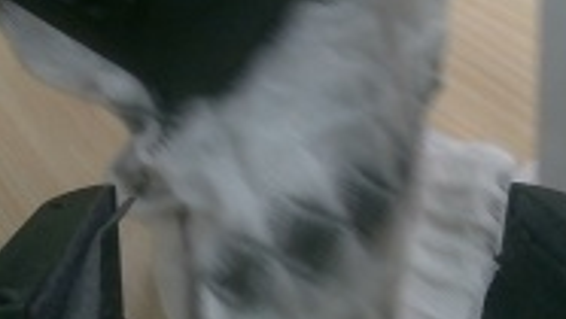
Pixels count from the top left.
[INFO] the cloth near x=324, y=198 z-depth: 0.087m
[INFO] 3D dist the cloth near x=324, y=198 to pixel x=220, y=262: 0.016m
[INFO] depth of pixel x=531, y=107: 0.219m
